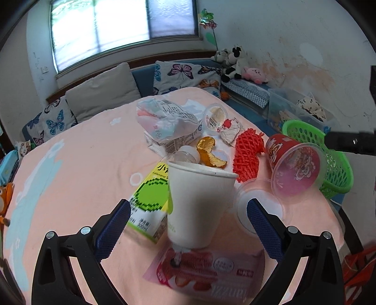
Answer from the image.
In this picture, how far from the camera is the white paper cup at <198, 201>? 124 mm
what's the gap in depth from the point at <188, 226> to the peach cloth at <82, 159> 162 mm
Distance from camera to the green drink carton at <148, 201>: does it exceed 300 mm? No
